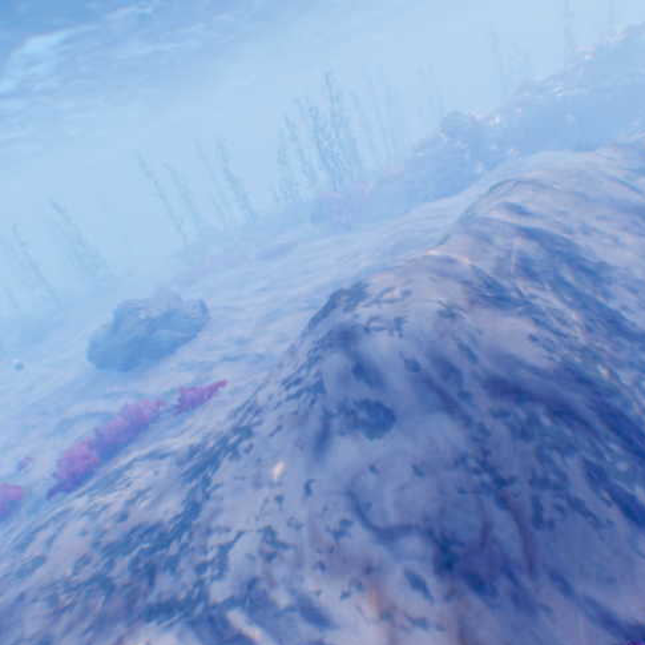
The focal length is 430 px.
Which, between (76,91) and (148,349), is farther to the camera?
(76,91)

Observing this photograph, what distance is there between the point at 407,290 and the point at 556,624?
3.85m

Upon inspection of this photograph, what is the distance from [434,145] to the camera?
2562cm

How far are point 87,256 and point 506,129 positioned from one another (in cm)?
2885

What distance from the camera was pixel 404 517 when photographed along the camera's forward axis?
4.30m

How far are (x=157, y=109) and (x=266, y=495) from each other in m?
47.4

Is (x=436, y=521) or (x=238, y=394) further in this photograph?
(x=238, y=394)

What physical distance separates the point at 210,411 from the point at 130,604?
498cm

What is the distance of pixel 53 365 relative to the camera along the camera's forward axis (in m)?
21.1

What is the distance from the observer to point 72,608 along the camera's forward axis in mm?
4793

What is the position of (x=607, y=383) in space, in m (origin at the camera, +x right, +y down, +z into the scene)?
(3.66, 0.80, 5.50)

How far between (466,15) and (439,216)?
218ft

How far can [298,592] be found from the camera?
4052 mm

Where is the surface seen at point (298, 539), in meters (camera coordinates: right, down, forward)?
(-0.25, 2.26, 4.39)

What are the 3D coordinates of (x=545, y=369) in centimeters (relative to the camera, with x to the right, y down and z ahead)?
(274, 58, 524)

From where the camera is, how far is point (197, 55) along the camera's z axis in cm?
2952

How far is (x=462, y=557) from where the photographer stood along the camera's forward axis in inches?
163

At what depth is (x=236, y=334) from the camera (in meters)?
15.4

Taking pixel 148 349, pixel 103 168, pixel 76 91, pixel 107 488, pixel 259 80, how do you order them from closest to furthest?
1. pixel 107 488
2. pixel 148 349
3. pixel 76 91
4. pixel 259 80
5. pixel 103 168

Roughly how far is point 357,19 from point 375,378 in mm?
43131

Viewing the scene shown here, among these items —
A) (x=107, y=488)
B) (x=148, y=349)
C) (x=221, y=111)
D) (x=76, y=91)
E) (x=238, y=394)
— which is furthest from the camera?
(x=221, y=111)

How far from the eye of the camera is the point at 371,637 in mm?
3741

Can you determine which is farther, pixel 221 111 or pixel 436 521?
pixel 221 111
